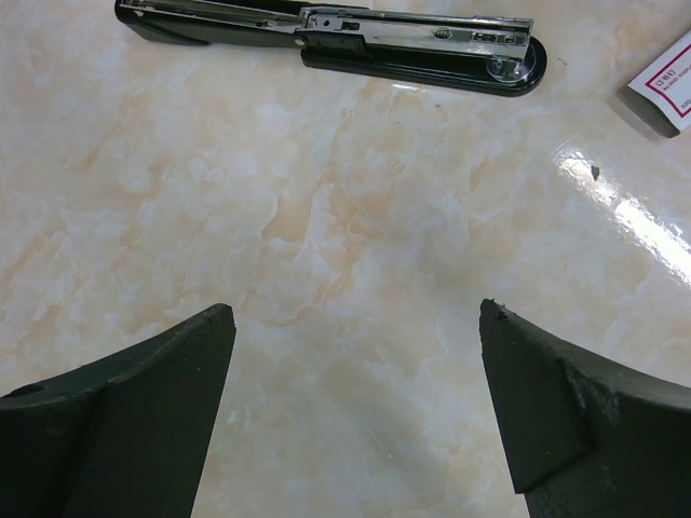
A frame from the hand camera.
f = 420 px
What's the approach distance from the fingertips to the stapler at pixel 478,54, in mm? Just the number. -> 160
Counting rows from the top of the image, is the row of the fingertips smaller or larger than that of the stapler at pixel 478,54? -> Larger
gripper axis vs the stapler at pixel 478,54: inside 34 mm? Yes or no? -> No
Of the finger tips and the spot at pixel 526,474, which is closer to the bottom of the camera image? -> The spot at pixel 526,474
